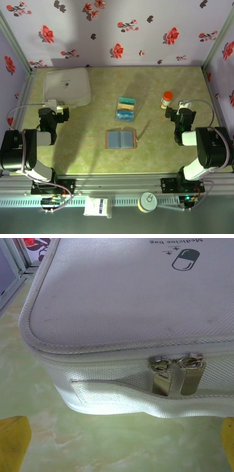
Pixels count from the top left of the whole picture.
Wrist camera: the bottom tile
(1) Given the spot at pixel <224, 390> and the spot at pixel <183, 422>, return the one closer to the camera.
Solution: The spot at pixel <224, 390>
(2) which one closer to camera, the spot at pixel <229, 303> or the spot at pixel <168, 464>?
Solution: The spot at pixel <229, 303>
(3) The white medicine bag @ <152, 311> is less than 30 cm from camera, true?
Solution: Yes
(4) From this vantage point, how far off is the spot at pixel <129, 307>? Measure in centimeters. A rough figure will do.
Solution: 12 cm
